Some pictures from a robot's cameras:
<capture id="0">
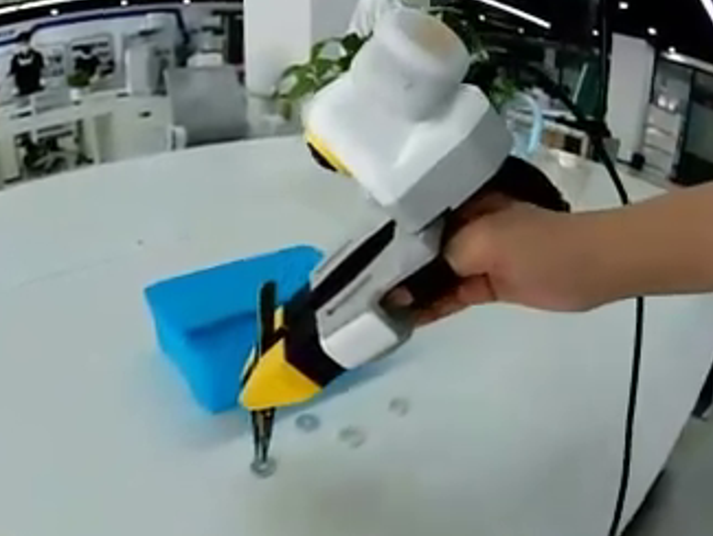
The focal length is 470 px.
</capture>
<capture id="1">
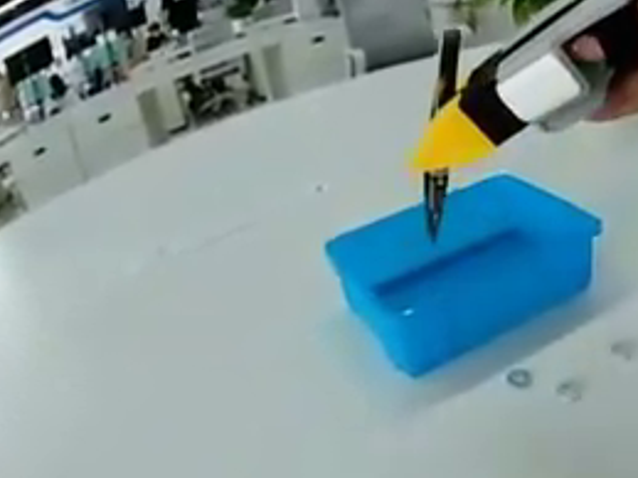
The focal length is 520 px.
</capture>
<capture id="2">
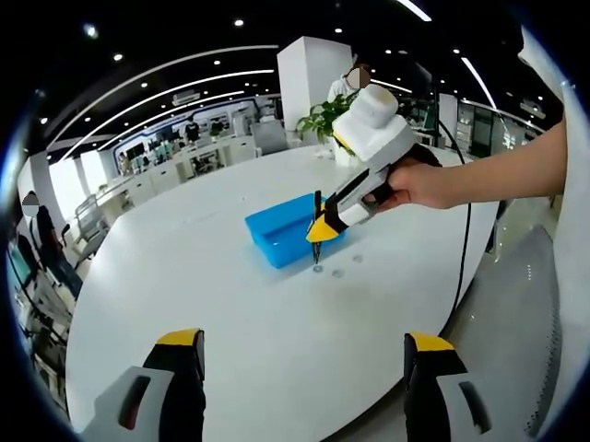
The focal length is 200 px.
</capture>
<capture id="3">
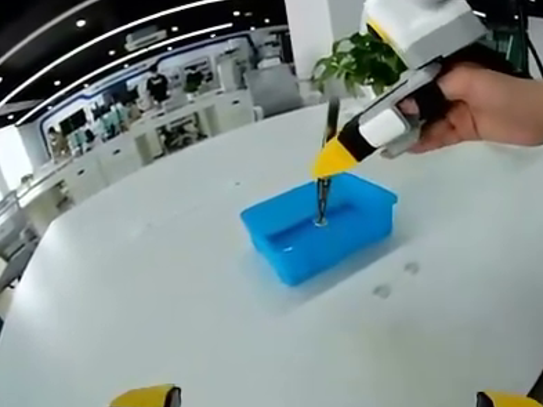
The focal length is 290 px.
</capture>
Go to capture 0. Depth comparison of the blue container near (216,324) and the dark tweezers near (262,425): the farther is the blue container.
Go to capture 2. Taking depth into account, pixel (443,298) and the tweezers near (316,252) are 215mm apart.
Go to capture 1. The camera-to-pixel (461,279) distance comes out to 389mm.
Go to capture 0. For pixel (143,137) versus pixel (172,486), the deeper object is pixel (143,137).
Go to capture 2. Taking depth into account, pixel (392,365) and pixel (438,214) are 402mm apart.
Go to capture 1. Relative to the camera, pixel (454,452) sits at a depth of 261mm.
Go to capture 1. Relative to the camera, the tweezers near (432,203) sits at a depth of 267mm.
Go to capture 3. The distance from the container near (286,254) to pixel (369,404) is 165mm.
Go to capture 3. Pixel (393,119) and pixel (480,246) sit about 227mm from each other.
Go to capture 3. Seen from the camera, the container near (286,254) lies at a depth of 292mm.
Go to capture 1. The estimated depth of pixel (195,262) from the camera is 553mm.
